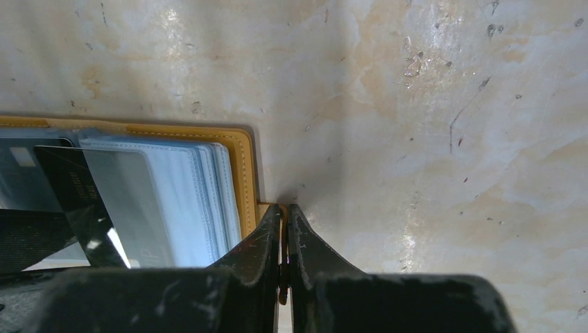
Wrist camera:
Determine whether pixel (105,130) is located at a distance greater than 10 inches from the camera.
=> no
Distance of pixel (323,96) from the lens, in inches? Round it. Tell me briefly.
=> The camera is 5 inches from pixel (323,96).
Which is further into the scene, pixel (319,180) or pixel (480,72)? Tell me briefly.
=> My answer is pixel (319,180).
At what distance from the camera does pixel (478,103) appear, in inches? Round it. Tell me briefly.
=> Around 4 inches.
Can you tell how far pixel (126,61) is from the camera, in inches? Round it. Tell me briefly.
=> Estimated at 5 inches.
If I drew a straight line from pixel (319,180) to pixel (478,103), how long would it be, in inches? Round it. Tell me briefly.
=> Around 3 inches, point to point.
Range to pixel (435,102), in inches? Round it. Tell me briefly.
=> 4 inches from the camera.
